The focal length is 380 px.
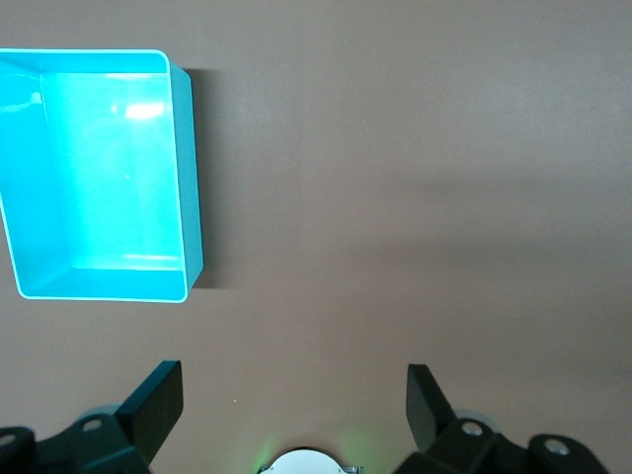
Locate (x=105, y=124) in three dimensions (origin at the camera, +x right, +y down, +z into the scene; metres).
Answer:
(-0.318, -0.173, 0.564)

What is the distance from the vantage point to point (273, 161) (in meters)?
0.573

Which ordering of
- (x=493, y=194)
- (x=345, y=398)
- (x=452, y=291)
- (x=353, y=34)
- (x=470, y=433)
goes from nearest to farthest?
(x=470, y=433)
(x=353, y=34)
(x=493, y=194)
(x=452, y=291)
(x=345, y=398)

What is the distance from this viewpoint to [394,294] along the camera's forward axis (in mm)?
619

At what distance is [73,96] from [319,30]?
0.370 metres

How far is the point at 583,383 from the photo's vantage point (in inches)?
25.63

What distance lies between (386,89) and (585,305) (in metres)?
0.471

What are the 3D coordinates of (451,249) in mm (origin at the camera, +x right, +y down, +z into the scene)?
(208, 13, 599)

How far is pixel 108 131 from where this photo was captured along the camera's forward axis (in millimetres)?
567

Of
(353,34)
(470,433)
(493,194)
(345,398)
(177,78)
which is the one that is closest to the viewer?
(470,433)

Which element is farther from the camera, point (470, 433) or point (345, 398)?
point (345, 398)

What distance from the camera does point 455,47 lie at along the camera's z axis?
530 millimetres

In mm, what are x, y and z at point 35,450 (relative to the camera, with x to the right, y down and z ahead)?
(-76, 56, 102)

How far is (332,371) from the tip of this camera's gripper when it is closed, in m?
0.518

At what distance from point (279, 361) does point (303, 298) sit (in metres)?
0.124

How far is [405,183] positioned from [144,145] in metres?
0.395

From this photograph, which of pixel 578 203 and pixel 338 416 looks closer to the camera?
pixel 578 203

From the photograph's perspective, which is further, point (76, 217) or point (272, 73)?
point (76, 217)

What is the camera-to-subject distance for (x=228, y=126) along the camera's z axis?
0.562m

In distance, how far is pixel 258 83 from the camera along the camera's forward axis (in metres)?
0.546

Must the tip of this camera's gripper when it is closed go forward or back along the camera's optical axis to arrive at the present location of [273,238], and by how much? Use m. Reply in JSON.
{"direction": "forward", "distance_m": 0.437}

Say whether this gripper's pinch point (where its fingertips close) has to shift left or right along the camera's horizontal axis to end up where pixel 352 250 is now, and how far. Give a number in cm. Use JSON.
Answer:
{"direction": "right", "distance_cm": 6.2}

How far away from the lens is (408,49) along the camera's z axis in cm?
53.2

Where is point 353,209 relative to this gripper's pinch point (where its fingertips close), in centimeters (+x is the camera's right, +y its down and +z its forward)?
(6.2, -11.0, 42.3)

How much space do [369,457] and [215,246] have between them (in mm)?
474

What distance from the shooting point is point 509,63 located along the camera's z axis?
53.3cm

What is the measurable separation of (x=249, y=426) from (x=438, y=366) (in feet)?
1.156
